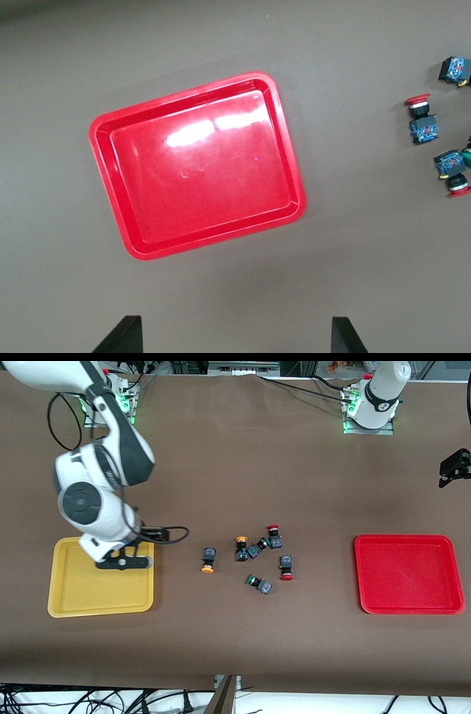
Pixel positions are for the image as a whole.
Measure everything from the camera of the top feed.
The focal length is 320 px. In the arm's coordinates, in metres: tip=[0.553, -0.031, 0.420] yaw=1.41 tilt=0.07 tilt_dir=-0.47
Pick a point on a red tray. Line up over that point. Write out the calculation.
Red tray: at (198, 166)
Spot straight below the gripper: (257, 200)
Error right in the image ≈ -0.105 m
Error up in the image ≈ 0.064 m
Image right, in the arm's axes = (cos(yaw), sin(yaw)) = (cos(1.41), sin(1.41)) = (0.160, 0.987)
Image up, in the arm's axes = (-sin(yaw), cos(yaw)) = (-0.987, 0.160)
Move = error right × image right + error up × image up = -0.105 × (0.160, 0.987) + 0.064 × (-0.987, 0.160) = (-0.080, -0.093) m
New position = tip + move = (0.553, -0.031) + (-0.080, -0.093) = (0.473, -0.124) m
Length of the move = √((-0.080)² + (-0.093)²) = 0.123 m
Lined up before moving (within 0.02 m)? 0.123 ≥ 0.02, so no
